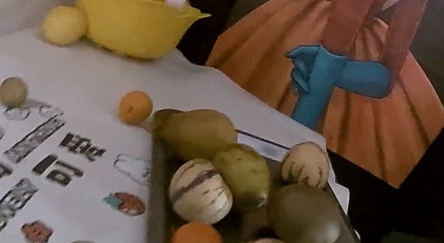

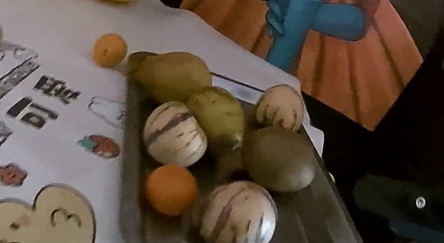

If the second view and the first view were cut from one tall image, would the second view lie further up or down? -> down
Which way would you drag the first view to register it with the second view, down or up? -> up
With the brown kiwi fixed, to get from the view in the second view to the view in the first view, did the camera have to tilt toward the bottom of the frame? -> no
